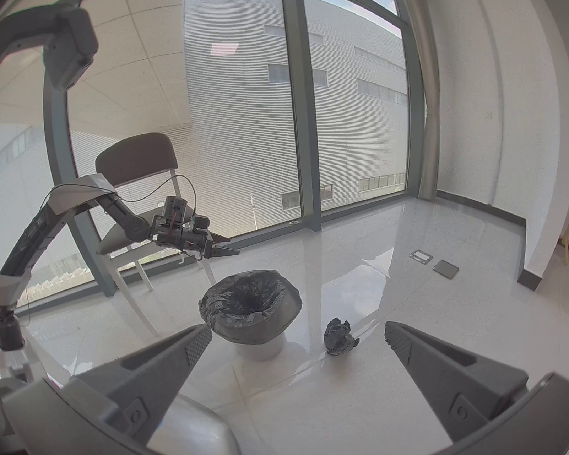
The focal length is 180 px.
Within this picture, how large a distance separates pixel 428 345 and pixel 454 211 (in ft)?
7.077

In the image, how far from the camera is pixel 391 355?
47.3 centimetres

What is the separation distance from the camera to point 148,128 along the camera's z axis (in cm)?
83.8

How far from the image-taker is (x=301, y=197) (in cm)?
138.7

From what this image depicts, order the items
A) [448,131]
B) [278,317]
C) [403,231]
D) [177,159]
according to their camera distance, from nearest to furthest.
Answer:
[278,317], [177,159], [403,231], [448,131]

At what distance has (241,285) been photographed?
54.3cm

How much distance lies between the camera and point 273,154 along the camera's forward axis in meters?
1.207

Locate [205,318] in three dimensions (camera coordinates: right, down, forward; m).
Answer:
(-0.223, 0.250, 0.458)

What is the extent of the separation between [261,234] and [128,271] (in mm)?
947

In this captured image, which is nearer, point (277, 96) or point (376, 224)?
point (277, 96)

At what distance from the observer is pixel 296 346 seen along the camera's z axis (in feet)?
1.873

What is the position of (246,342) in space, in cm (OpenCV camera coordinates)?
(-10.6, 30.8, 43.7)

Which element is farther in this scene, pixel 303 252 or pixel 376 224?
pixel 376 224

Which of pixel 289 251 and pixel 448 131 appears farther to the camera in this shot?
pixel 448 131

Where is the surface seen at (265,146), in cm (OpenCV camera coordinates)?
(-13.1, -53.3, 116.4)

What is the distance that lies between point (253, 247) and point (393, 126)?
1.793 m

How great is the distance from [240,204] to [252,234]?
0.730 ft

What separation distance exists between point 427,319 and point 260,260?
0.907 metres

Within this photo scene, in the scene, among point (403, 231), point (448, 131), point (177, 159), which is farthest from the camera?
point (448, 131)

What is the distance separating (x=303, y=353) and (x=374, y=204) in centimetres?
153.9

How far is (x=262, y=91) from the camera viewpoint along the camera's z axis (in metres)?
1.029

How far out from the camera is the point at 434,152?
1.507 m

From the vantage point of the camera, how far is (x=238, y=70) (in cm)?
92.1
